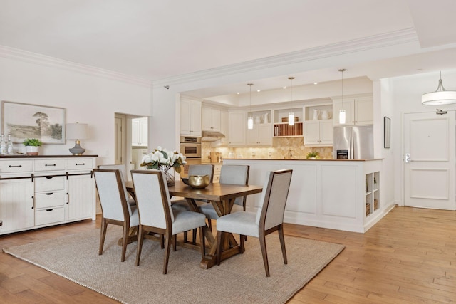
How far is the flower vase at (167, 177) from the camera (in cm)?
375.8
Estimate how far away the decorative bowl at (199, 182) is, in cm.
333.6
